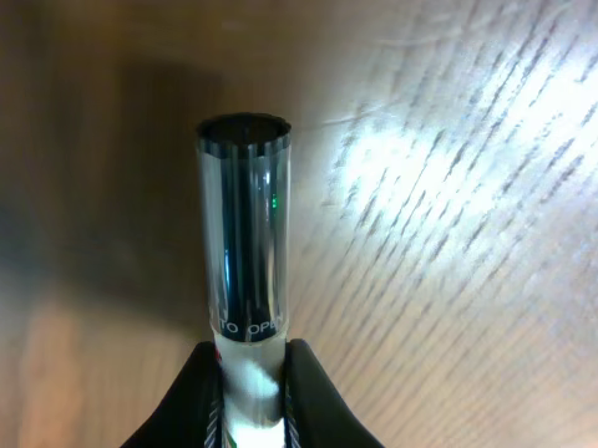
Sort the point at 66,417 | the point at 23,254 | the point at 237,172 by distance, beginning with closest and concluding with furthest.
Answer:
the point at 237,172 → the point at 23,254 → the point at 66,417

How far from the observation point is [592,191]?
0.09m

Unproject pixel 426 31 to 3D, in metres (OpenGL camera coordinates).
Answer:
(0.021, 0.032, -0.069)

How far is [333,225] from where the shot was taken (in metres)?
0.09

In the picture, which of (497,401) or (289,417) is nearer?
(289,417)

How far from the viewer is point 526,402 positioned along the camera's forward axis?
0.450 feet

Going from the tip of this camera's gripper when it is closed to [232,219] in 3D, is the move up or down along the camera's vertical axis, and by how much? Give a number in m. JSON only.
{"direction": "up", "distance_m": 0.035}

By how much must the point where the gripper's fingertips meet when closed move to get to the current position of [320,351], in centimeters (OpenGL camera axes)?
(1.6, -0.1, -1.9)

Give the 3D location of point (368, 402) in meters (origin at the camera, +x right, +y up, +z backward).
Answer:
(0.022, -0.056, -0.130)

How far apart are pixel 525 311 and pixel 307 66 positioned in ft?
0.28

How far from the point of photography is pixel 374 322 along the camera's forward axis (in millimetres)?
109

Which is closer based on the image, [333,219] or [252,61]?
[252,61]

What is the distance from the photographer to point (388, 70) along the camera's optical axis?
2.83 inches

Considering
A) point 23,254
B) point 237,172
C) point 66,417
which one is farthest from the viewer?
point 66,417

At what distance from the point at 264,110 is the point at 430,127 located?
31mm

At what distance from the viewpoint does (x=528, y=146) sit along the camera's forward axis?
8.3cm

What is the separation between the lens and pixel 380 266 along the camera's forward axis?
0.320ft

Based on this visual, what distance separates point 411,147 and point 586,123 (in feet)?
0.11

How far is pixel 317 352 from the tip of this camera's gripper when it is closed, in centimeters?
2.4

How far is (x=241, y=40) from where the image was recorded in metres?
0.07

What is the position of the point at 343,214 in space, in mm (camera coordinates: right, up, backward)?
(9, 2, -88)

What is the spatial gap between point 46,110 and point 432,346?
0.11m

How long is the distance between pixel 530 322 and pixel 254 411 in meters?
0.08

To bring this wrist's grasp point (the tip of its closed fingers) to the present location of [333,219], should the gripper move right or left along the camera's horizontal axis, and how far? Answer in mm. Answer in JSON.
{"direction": "right", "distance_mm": 17}

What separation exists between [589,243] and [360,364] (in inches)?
2.51

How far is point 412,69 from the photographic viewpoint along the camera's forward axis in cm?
7.2
